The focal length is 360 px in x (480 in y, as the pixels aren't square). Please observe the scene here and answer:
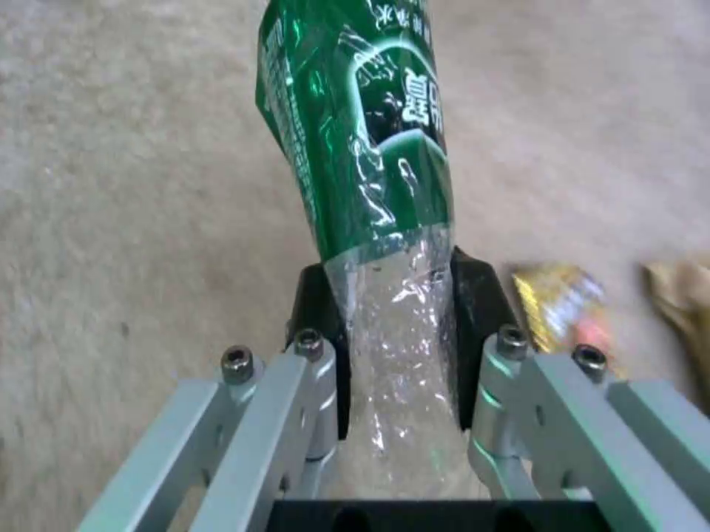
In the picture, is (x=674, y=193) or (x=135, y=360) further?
(x=674, y=193)

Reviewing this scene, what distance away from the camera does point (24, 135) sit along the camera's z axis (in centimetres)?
19.0

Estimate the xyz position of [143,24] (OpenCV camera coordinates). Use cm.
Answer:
(-13.3, -11.4, 22.4)

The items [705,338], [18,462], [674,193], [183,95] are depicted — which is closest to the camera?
[18,462]

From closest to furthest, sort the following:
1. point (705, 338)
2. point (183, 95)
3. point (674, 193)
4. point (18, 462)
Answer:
1. point (18, 462)
2. point (183, 95)
3. point (705, 338)
4. point (674, 193)

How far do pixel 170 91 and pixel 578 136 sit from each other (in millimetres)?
338

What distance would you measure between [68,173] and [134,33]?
3.07 inches

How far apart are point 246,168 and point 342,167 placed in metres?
0.143

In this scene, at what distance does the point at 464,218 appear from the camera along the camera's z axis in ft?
0.877

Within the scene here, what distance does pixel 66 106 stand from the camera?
200 millimetres

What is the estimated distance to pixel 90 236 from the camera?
0.189 m

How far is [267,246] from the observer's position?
21.8cm

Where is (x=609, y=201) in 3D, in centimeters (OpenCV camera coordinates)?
(23.1, -4.5, 32.3)

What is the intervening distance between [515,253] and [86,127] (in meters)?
0.288

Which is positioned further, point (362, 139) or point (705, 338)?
point (705, 338)

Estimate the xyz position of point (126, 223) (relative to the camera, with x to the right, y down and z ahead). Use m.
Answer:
(-0.126, -0.018, 0.196)

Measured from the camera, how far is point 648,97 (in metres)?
0.377

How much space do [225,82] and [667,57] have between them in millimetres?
477

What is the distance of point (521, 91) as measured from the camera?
1.043 feet

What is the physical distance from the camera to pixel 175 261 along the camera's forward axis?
0.654 ft

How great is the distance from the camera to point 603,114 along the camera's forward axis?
34.8 centimetres

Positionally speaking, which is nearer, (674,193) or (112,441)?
(112,441)

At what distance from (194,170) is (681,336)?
15.83 inches
